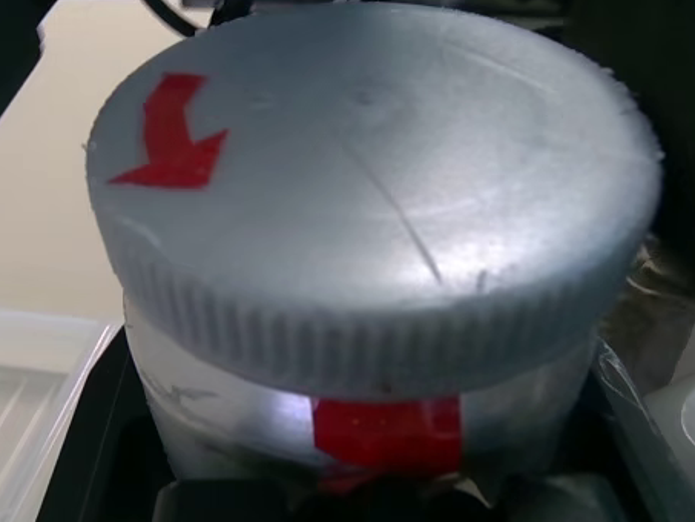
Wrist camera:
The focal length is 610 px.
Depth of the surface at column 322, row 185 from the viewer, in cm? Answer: Around 6.0 cm.
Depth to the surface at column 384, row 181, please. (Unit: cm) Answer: Around 6.1 cm.
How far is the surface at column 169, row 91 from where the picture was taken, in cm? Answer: Around 6.9 cm.
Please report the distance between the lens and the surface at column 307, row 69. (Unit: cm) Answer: Around 7.2 cm.
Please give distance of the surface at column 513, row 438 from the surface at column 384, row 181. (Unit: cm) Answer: Around 3.2 cm.
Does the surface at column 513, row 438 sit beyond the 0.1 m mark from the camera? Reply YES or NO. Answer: NO.
